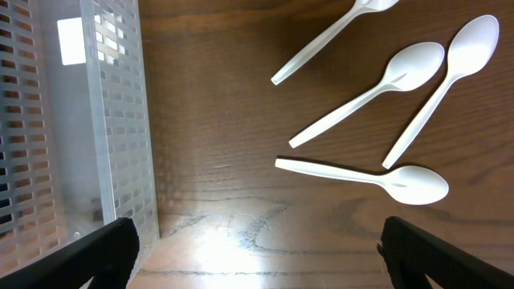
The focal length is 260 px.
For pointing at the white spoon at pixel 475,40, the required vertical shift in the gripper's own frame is up.
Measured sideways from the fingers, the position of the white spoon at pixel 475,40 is 20 centimeters to the right.
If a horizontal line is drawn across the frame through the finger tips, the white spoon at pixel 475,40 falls above it.
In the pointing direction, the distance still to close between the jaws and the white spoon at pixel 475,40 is 18 centimeters.
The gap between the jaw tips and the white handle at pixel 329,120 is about 18 centimeters.
